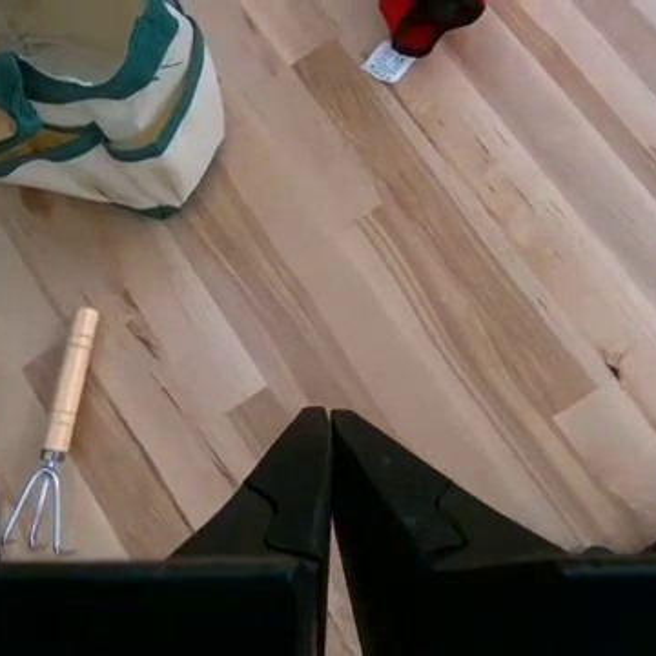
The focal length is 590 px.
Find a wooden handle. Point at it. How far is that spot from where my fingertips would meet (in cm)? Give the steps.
Where the fingertips would meet: pixel (338, 430), depth ≈ 10.9 cm
Wooden handle: pixel (77, 354), depth ≈ 37.5 cm
Forward = object depth - fingertip depth = 37.5 - 10.9 = 26.6 cm
Right of the fingertips ≈ -14.0 cm
Down from the fingertips ≈ -0.3 cm
Total distance = √(forward² + right² + down²) = √(26.6² + (-14.0)² + (-0.3)²) = 30.1 cm
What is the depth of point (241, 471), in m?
0.370
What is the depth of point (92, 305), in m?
0.396
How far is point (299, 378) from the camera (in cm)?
37.5
